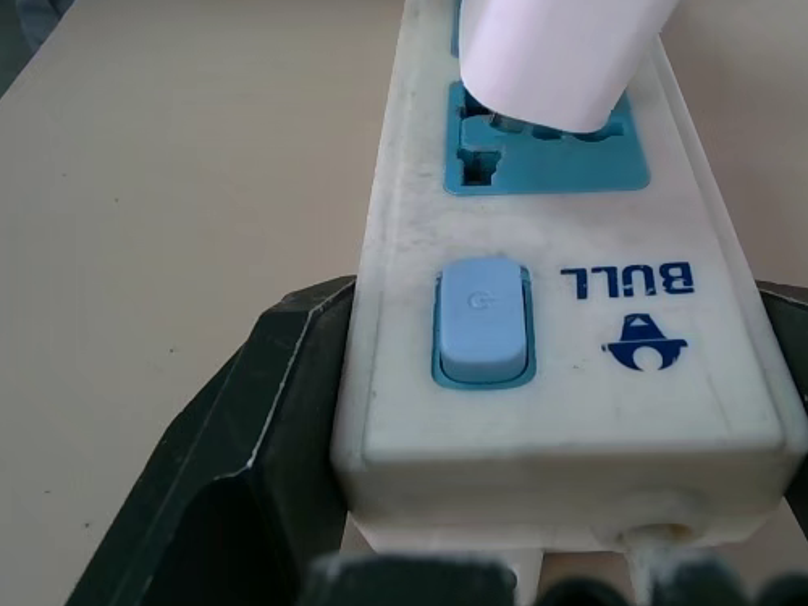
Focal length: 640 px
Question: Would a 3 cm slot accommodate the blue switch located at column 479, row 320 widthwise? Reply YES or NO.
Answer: YES

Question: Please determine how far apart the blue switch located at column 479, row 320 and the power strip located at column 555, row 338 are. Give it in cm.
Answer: approx 1.0 cm

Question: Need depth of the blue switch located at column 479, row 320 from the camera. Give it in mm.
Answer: It's 78 mm away.

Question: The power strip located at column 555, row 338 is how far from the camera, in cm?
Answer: The camera is 8.0 cm from the power strip located at column 555, row 338.

